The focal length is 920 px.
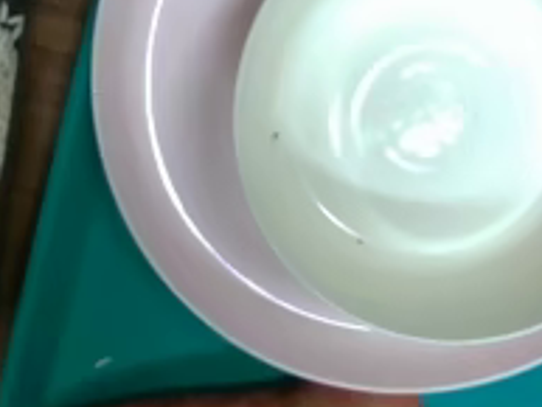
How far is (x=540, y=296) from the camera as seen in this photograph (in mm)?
262

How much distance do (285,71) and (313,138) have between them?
2.3 cm

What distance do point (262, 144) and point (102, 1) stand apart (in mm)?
62

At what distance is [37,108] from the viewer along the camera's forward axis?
287mm

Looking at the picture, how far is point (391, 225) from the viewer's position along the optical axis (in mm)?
293

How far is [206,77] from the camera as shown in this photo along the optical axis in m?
0.278

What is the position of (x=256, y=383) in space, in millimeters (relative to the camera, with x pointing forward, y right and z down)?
(298, -5, 60)

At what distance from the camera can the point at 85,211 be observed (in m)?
0.288

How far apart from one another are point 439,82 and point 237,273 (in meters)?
0.084

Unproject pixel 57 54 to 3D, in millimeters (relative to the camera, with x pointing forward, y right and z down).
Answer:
(287, -67, -46)

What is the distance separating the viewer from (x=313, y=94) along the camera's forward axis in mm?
288

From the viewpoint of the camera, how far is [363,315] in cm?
24.9

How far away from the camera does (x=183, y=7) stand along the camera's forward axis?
10.76 inches

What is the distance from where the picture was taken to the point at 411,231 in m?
0.293

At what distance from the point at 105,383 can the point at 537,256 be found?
14.2cm

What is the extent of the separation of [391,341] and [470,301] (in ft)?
0.100

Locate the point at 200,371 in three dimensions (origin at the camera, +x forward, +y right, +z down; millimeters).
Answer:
(297, -23, 56)
